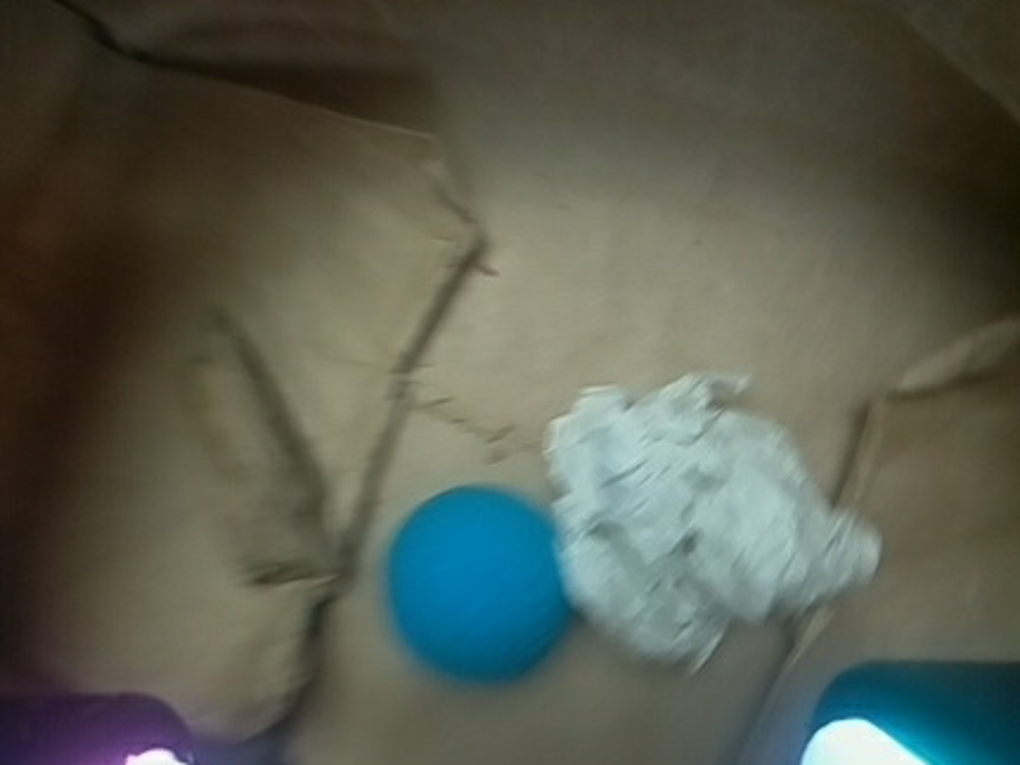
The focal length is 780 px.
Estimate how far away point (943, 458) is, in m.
0.17
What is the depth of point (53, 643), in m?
0.19
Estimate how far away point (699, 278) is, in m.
0.17
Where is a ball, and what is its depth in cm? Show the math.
Pixel: (479, 600)
Opposite edges: (456, 488), (493, 681)
Span in pixels = sqrt((493 - 456)^2 + (681 - 488)^2) = 197 px
Physical span ≈ 3.9 cm
Depth = focal length * physical span / span in pixels = 780 * 3.9 / 197 = 15.4 cm
